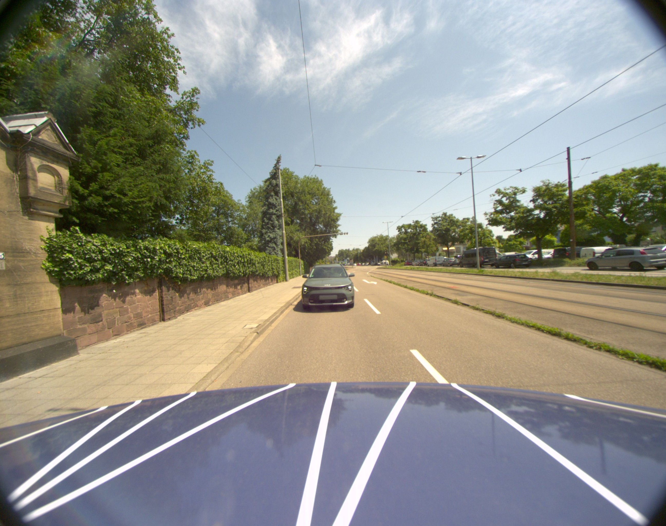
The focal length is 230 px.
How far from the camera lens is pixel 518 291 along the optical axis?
31.3ft

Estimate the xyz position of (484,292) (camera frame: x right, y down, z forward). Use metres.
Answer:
(6.39, 1.17, 9.96)

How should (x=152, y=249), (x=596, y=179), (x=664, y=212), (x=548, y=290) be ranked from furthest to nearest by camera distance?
(x=596, y=179), (x=664, y=212), (x=548, y=290), (x=152, y=249)

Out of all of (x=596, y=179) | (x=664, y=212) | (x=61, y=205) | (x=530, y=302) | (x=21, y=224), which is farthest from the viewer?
(x=596, y=179)

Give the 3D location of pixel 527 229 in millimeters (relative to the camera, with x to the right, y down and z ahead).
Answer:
(20498, -3805, 24848)

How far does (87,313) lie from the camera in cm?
466

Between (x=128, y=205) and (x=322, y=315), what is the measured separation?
5.75 metres

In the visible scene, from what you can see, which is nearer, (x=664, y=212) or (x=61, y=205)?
(x=61, y=205)

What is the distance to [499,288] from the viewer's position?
10749 mm

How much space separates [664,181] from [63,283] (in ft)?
189

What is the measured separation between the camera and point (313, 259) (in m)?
40.8

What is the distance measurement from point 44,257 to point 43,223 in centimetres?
57

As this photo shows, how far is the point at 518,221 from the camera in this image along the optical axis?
2513 cm

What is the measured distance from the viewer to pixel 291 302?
10.00 m

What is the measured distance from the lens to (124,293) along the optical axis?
5539 mm

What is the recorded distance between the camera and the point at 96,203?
506 cm

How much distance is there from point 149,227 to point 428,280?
1569 centimetres

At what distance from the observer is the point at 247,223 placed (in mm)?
32436

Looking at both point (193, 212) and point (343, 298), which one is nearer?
point (343, 298)

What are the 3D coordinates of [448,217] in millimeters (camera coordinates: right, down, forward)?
(21636, -9134, 44259)

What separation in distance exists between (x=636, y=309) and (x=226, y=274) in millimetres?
13250

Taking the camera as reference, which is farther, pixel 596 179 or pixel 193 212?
pixel 596 179

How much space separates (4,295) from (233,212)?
28840 mm
